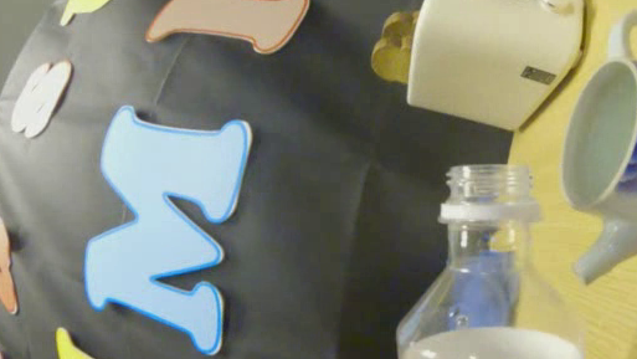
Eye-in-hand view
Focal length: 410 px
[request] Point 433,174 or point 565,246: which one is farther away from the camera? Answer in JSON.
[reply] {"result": "point 433,174"}
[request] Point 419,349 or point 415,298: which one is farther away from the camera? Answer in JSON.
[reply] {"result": "point 415,298"}
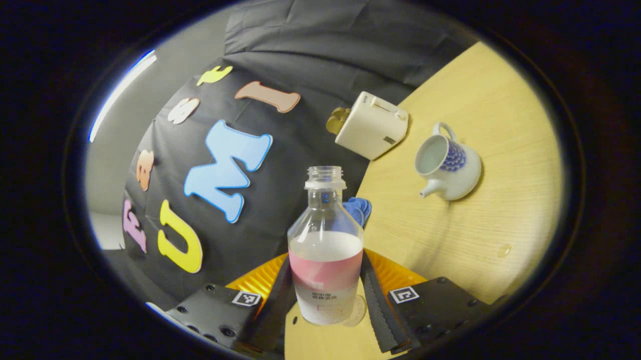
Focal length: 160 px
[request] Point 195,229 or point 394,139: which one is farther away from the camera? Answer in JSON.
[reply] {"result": "point 195,229"}
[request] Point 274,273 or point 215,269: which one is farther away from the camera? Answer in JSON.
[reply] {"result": "point 215,269"}
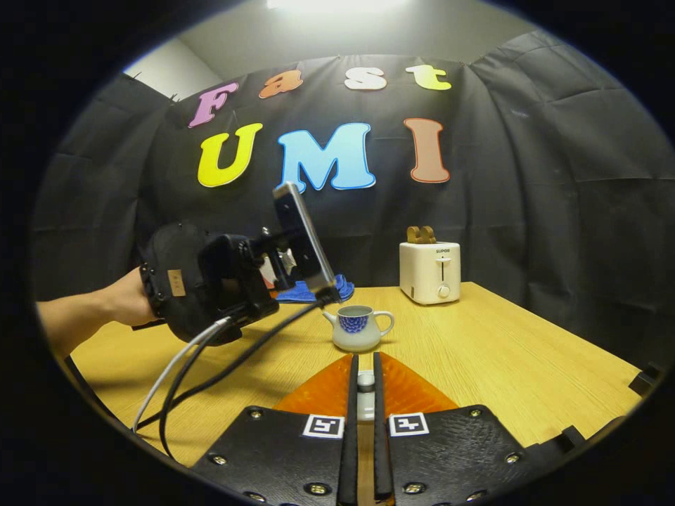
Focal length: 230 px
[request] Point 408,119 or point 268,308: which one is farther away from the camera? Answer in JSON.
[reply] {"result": "point 408,119"}
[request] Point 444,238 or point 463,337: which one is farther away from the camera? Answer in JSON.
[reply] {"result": "point 444,238"}
